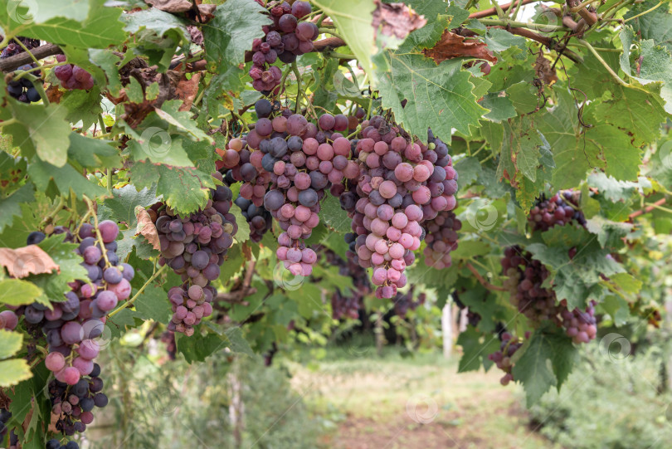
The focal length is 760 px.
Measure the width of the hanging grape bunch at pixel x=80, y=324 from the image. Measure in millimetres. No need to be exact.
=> Roughly 82 mm.
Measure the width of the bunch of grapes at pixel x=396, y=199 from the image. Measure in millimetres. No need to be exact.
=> Roughly 105 mm.
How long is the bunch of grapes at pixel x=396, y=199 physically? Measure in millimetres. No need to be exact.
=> Roughly 158 mm.
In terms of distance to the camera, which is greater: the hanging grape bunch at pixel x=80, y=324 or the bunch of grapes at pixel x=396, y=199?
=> The bunch of grapes.
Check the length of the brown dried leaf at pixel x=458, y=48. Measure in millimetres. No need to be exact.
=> Roughly 69 mm.
